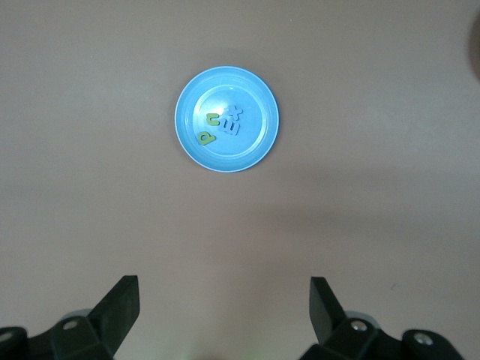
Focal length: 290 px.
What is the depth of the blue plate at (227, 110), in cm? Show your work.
Real size ≈ 19.9 cm
Edges: (226, 66), (226, 172)
Size in pixels = 172 - 66 = 106 px
Depth = focal length · real size / size in pixels = 290 · 19.9 / 106 = 54.4 cm
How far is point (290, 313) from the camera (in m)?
0.657
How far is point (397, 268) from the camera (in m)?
0.638
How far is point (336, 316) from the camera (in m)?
0.114
